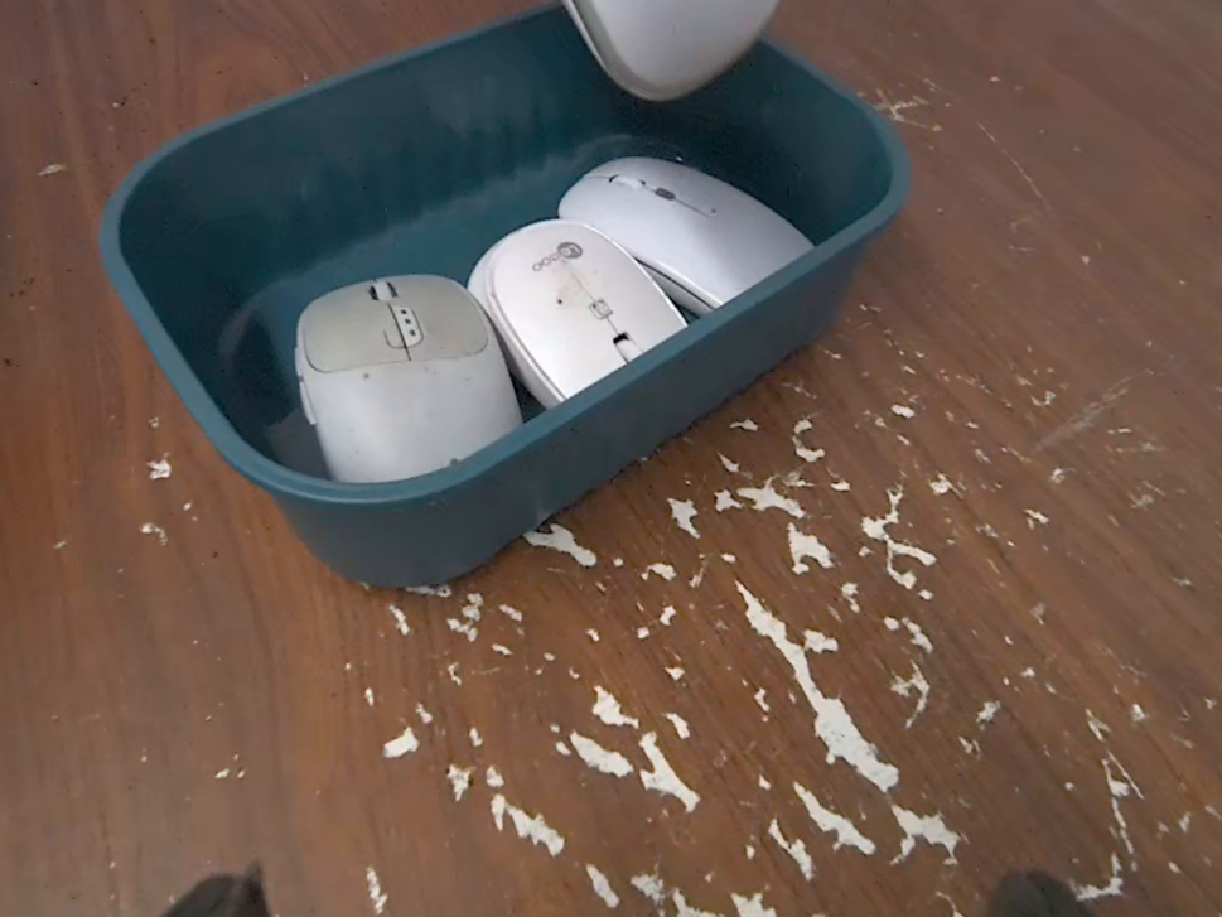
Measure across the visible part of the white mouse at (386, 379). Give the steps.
True span ≈ 6.0 cm
Edge pixels: (303, 405), (497, 345)
Span in the image = √((497 − 303)² + (405 − 345)²) = 203 px
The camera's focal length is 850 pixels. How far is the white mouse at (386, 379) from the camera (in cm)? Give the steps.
Depth = focal length × true span / span in the image = 850 × 6.0 / 203 = 25.1 cm
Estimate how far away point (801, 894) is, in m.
0.217
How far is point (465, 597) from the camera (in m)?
0.258
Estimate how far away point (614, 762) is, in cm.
23.3
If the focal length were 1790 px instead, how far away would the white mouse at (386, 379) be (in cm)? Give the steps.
Depth = focal length × true span / span in the image = 1790 × 6.0 / 203 = 52.9 cm
